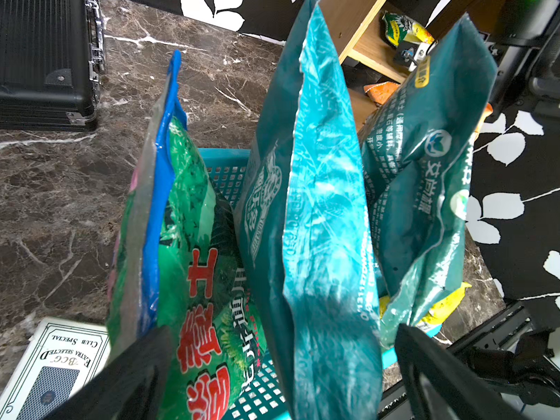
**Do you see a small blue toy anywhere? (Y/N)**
N

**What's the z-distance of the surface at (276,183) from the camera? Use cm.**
11.6 cm

